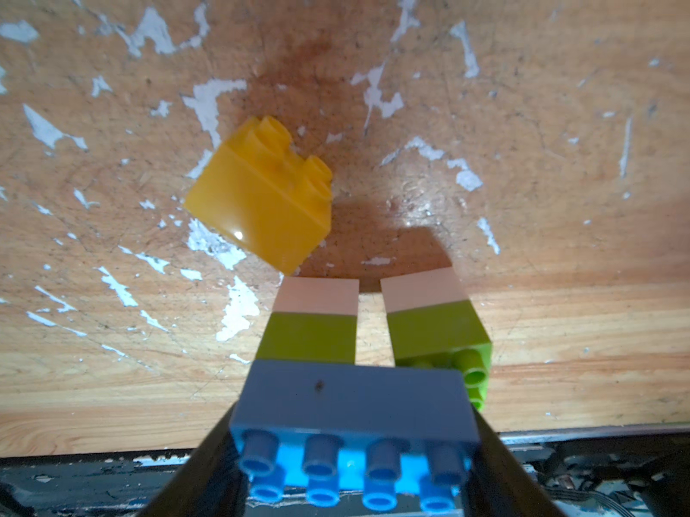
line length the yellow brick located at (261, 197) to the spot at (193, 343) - 10 cm.
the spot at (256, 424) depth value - 7 cm.
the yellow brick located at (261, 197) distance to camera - 7 cm.
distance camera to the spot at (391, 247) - 12 cm.
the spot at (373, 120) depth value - 9 cm.
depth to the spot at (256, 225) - 7 cm.
